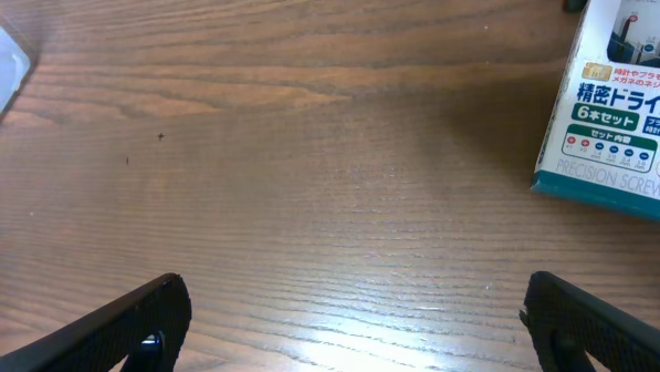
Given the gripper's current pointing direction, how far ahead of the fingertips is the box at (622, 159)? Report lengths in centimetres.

About 9.0 cm.

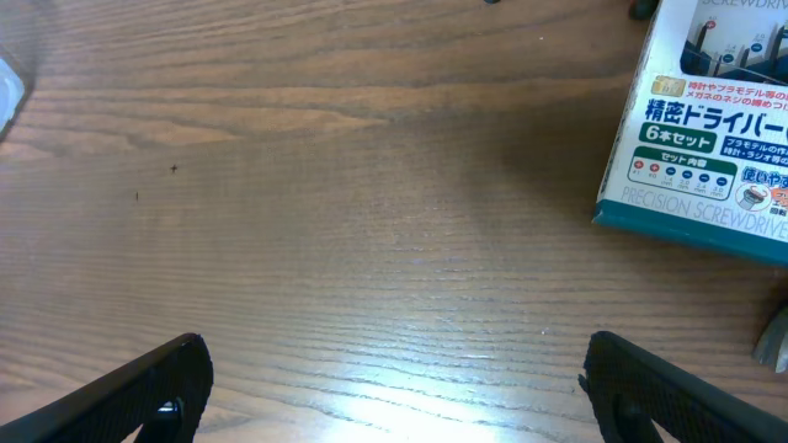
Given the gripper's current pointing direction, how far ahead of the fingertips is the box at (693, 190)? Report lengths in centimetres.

About 9.0 cm.

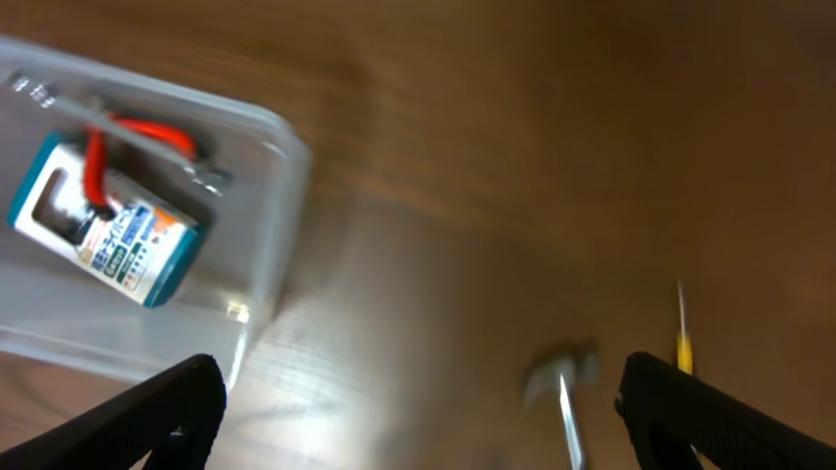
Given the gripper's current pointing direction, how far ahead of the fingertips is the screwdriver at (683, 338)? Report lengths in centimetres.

About 22.2 cm.

